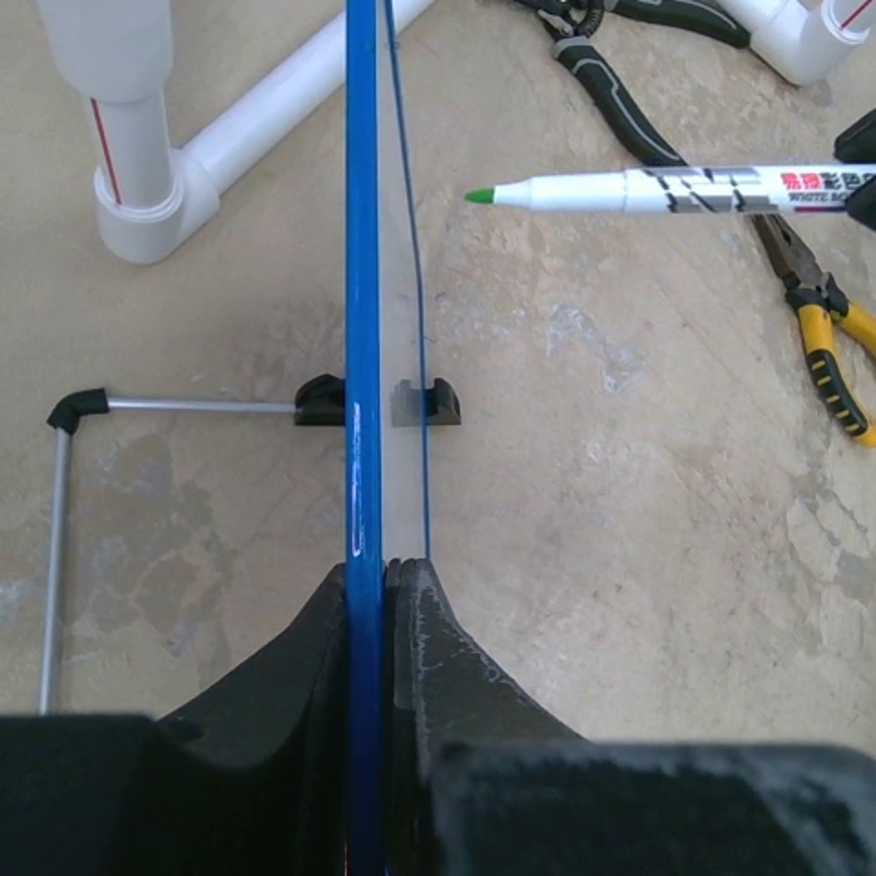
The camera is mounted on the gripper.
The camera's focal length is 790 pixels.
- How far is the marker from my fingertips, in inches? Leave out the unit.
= 4.8
